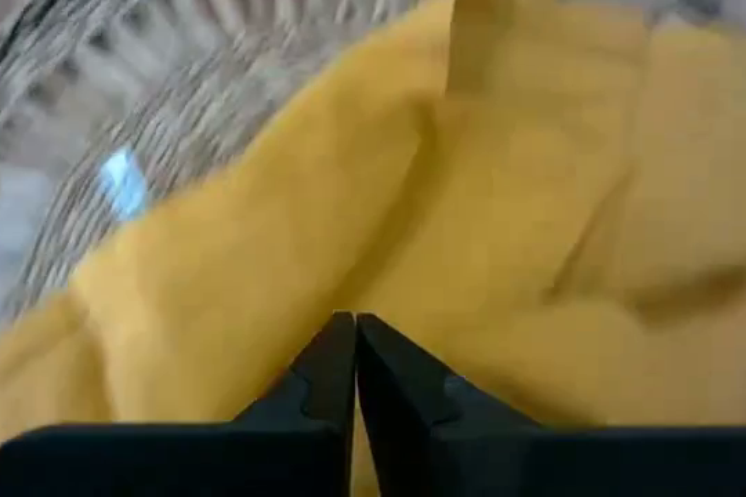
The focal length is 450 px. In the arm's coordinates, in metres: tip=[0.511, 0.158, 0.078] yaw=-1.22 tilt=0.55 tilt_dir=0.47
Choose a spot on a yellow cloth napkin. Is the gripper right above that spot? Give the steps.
Yellow cloth napkin: at (511, 209)
Where the gripper would land: (354, 334)
Gap right in the image ≈ 0.052 m
Gap up in the image ≈ 0.040 m
Image right, in the arm's axes = (cos(yaw), sin(yaw)) = (cos(-1.22), sin(-1.22)) = (0.344, -0.939)
Image up, in the arm's axes = (-sin(yaw), cos(yaw)) = (0.939, 0.344)
Move = gap right × image right + gap up × image up = 0.052 × (0.344, -0.939) + 0.040 × (0.939, 0.344) = (0.055, -0.035) m
Goal = tip + move = (0.511, 0.158) + (0.055, -0.035) = (0.566, 0.123) m
Length of the move = √(0.055² + (-0.035)²) = 0.065 m
Lined up (within 0.02 m)? 0.065 ≥ 0.02, so no
